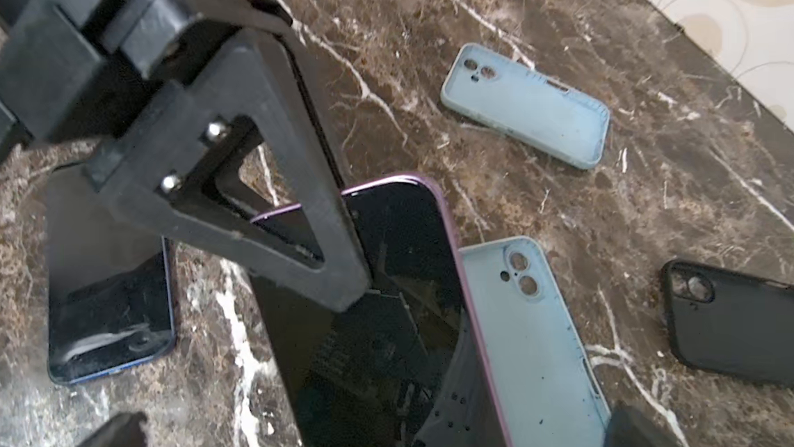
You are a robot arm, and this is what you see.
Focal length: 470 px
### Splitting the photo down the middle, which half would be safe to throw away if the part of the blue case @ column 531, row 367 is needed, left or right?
left

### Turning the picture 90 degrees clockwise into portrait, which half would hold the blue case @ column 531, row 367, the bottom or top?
bottom

